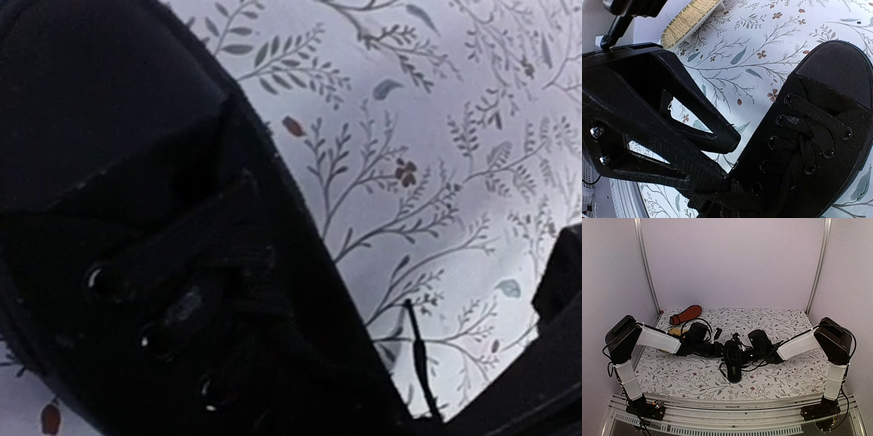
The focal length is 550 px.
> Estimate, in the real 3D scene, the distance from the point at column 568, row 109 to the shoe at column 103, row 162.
~38.1cm.
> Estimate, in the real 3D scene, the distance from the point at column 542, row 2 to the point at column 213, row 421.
~43.3cm.
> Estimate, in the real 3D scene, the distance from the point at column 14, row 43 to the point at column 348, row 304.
~11.0cm.
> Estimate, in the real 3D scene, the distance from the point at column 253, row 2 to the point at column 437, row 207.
~12.2cm.
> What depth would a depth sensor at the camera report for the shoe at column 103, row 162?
~10.4cm.
